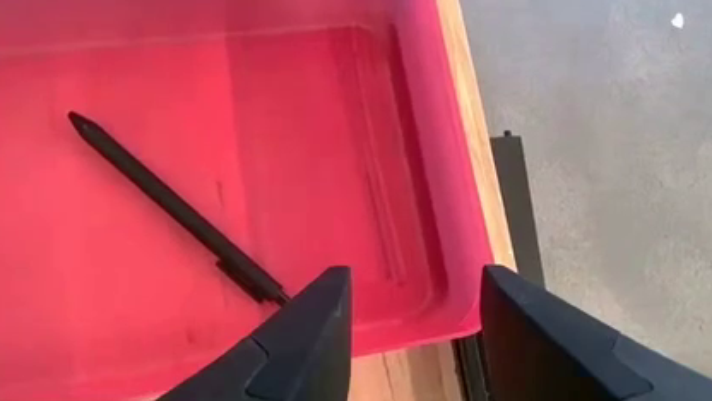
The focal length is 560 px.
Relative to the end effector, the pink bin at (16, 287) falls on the left.
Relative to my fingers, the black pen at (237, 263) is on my left.
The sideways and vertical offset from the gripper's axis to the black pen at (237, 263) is 7.8 centimetres to the left and 7.4 centimetres down.
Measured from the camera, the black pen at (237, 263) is 27.5 centimetres away.
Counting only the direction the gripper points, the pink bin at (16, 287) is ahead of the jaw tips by 13.4 centimetres.
